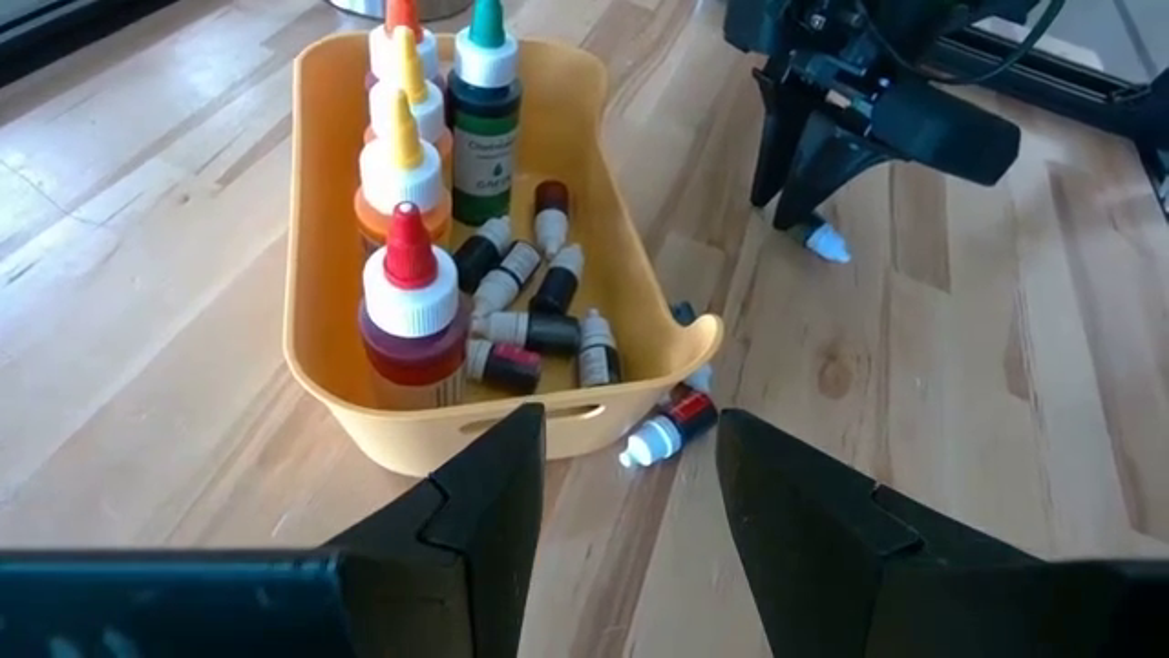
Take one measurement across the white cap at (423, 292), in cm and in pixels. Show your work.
Physical size ≈ 2.7 cm
Opposite edges: (364, 292), (457, 292)
Apparent size = 457 - 364 = 93 px
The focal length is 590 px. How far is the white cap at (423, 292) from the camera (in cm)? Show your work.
Distance = focal length × physical size / apparent size = 590 × 2.7 / 93 = 17.1 cm
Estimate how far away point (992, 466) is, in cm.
29.5
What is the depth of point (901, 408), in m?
0.306
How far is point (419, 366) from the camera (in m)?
0.185
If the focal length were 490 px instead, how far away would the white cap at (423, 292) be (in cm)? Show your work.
Distance = focal length × physical size / apparent size = 490 × 2.7 / 93 = 14.2 cm
